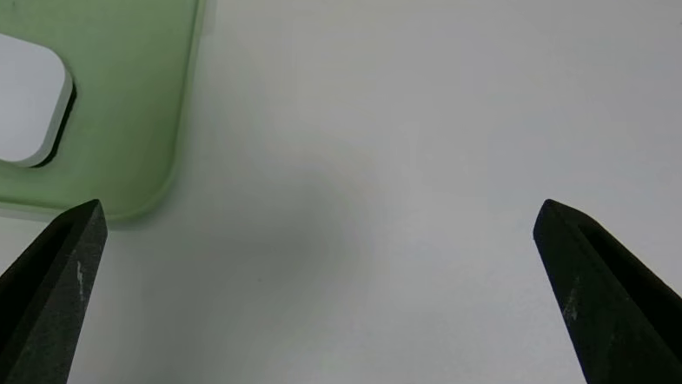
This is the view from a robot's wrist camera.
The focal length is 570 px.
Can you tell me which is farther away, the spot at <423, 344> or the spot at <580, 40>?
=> Between the spot at <423, 344> and the spot at <580, 40>, the one lying at greater depth is the spot at <580, 40>.
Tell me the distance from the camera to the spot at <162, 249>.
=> The spot at <162, 249> lies at roughly 28.3 cm from the camera.
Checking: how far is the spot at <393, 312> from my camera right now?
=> The spot at <393, 312> is at a depth of 28.5 cm.
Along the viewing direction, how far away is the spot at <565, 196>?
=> The distance from the camera to the spot at <565, 196> comes out to 30.6 cm.
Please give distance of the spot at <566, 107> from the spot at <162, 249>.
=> The spot at <162, 249> lies at a distance from the spot at <566, 107> of about 22.5 cm.
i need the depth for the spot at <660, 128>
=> The spot at <660, 128> is at a depth of 31.8 cm.
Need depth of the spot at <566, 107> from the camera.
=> Seen from the camera, the spot at <566, 107> lies at a depth of 31.7 cm.
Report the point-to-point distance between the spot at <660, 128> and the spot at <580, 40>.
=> The spot at <660, 128> and the spot at <580, 40> sit about 6.2 cm from each other.
